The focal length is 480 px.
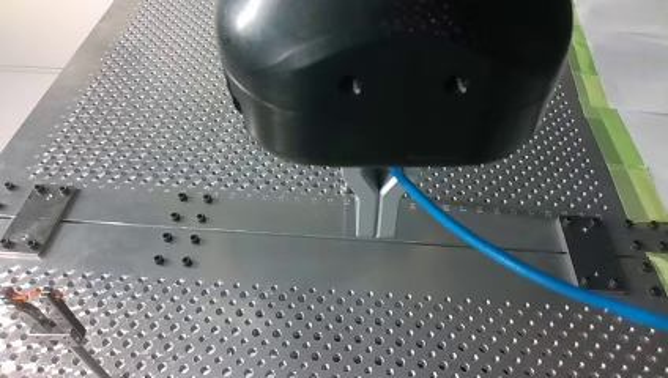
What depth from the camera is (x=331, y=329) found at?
1.545 ft

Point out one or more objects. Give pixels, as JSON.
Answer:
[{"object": "blue cable", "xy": [506, 262]}]

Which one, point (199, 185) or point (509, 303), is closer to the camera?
point (509, 303)

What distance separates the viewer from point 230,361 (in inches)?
17.66

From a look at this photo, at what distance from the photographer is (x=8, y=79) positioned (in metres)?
1.852

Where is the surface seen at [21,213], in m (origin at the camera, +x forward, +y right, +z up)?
(0.553, -0.367, -0.011)

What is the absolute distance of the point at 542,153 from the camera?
2.099 ft

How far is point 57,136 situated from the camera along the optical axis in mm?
644

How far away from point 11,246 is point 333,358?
37.2 centimetres

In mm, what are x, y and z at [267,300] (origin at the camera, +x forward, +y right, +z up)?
(491, -74, -99)

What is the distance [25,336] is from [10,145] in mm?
296

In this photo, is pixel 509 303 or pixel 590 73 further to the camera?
pixel 590 73

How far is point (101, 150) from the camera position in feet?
2.065

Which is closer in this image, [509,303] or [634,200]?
[509,303]

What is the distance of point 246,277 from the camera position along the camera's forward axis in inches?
20.00

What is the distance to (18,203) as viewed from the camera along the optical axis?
0.568 m

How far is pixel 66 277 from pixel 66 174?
159mm

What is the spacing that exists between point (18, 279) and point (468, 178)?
0.524 m
